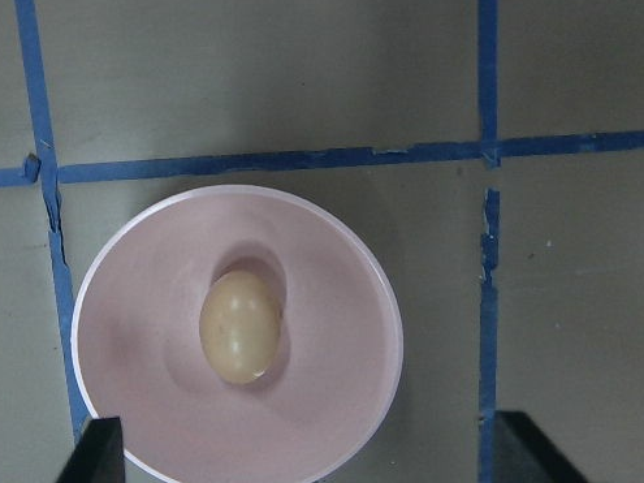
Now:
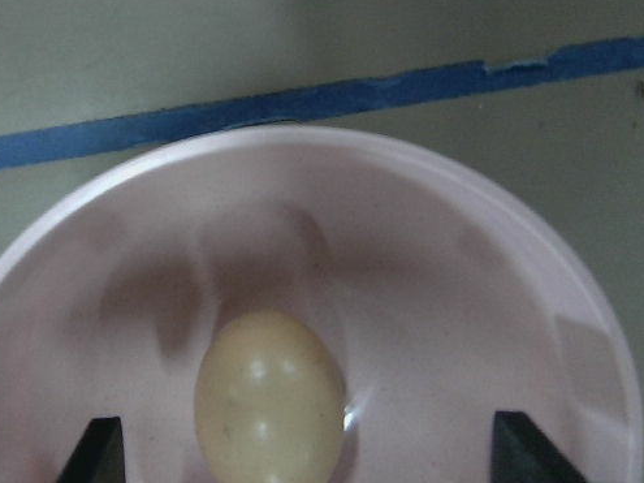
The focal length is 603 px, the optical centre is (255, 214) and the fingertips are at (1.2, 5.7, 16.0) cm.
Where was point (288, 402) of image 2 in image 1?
[249, 322]
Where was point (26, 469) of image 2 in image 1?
[113, 351]
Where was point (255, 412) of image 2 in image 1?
[232, 326]
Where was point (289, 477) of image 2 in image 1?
[247, 364]
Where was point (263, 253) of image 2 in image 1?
[242, 242]
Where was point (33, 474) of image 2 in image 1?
[116, 354]
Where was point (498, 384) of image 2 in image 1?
[357, 328]
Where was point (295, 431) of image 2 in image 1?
[252, 339]
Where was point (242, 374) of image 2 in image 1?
[227, 305]
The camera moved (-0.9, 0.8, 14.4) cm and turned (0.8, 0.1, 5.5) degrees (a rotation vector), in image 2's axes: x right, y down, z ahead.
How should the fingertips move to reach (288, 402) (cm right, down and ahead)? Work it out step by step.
In image 1: (249, 322)
Lens distortion: small
With the camera's turn undone = (249, 322) rotated by (-0.8, -0.1, -5.5) degrees = (259, 331)
Shift in y = 331 - 402 = -71 px
Pixels from centre = 331 - 214 = 117 px
Depth = (focal length × move down - pixels from centre × move ahead) / shift = (603 × 0.8 - 117 × 14.4) / (-71) = (482.4 - 1684.8) / (-71) = -1202.4 / (-71) = 16.9 cm
Right of the camera = (x - centre x) × depth / focal length = (288 - 255) × 16.9 / 603 = 0.9 cm
Down from the camera = (y - centre y) × depth / focal length = (402 - 214) × 16.9 / 603 = 5.3 cm
From the fingertips = (right, down, depth) - fingertips = (0.9, 5.3, 16.9) - (1.2, 5.7, 16.0) = (-0.3, -0.4, 0.9) cm
Between the fingers? maybe
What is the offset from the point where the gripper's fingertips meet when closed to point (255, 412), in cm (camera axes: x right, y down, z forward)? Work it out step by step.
In image 1: (232, 326)
Lens distortion: small
With the camera's turn undone = (232, 326) rotated by (-0.8, -0.1, -5.5) degrees = (242, 336)
Shift in y = 336 - 412 = -76 px
Pixels from centre = 336 - 214 = 122 px
Depth = (focal length × move down - pixels from centre × move ahead) / shift = (603 × 0.8 - 122 × 14.4) / (-76) = (482.4 - 1756.8) / (-76) = -1274.4 / (-76) = 16.8 cm
Right of the camera = (x - centre x) × depth / focal length = (255 - 255) × 16.8 / 603 = 0.0 cm
Down from the camera = (y - centre y) × depth / focal length = (412 - 214) × 16.8 / 603 = 5.5 cm
From the fingertips = (right, down, depth) - fingertips = (0.0, 5.5, 16.8) - (1.2, 5.7, 16.0) = (-1.2, -0.2, 0.8) cm
Between the fingers? maybe
